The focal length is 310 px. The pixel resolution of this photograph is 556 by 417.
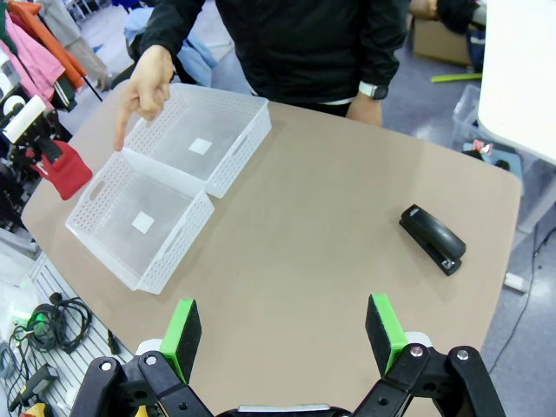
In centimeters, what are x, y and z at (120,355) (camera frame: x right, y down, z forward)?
(-37.0, 33.0, 62.5)

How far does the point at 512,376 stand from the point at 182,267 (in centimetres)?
140.0

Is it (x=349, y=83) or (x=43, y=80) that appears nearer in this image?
(x=349, y=83)

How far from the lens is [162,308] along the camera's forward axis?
0.520 m

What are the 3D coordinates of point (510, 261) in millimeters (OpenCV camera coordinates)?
(1099, 220, 1201)

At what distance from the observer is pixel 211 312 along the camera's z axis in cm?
49.5

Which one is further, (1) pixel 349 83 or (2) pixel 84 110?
(2) pixel 84 110

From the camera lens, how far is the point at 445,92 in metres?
1.760

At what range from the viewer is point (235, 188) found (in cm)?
60.0

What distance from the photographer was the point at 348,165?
0.562 meters

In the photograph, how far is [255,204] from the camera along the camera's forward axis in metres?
0.572

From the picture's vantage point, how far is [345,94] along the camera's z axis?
712 mm

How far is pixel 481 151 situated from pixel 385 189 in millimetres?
789

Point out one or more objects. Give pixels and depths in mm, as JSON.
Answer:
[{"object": "table", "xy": [329, 216], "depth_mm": 524}]

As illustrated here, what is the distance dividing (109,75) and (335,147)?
9.122 ft

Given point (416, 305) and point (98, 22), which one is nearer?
point (416, 305)

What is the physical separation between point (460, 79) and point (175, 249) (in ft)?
7.052

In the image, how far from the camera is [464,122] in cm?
151.5
